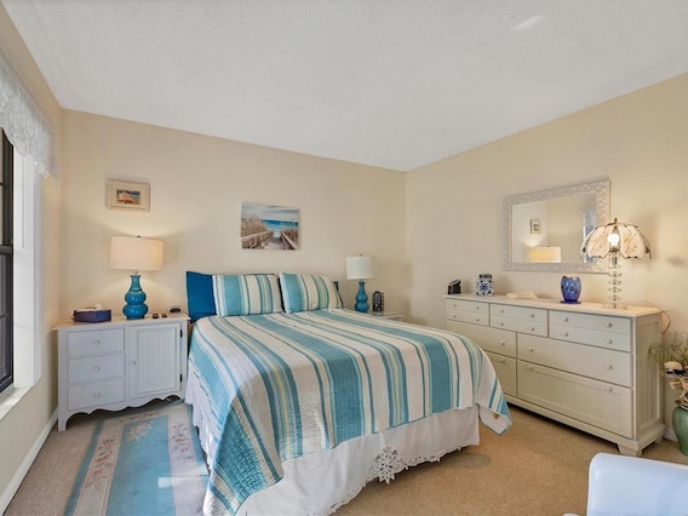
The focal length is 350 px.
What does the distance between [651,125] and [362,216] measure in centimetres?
269

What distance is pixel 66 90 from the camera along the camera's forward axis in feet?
8.12

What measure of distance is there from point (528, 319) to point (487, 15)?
203 centimetres

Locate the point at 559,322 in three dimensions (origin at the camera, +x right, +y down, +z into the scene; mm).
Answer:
(1527, 461, 2450)

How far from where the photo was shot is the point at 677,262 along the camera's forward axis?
7.42 feet

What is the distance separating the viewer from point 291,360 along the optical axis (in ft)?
5.46

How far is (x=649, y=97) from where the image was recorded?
2381 mm

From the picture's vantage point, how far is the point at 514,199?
3.23 meters

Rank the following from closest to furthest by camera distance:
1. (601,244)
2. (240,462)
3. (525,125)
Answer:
(240,462)
(601,244)
(525,125)

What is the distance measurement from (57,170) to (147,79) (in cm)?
82

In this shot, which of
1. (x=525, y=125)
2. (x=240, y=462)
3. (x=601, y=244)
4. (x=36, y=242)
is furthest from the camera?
(x=525, y=125)

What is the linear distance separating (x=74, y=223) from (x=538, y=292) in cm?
393

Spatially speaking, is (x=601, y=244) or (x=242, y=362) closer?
(x=242, y=362)

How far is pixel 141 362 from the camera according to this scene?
8.58ft

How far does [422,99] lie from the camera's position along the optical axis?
8.52ft

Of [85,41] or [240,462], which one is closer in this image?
[240,462]

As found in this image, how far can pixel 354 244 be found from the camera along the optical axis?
417cm

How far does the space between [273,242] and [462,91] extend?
7.29 ft

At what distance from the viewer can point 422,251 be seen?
4306 mm

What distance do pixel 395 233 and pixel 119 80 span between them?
125 inches

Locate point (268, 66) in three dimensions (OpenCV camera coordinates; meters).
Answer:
(-0.47, -1.18, 2.15)

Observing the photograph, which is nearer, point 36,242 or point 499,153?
point 36,242

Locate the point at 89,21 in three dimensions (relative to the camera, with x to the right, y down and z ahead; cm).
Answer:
(-128, -119, 176)
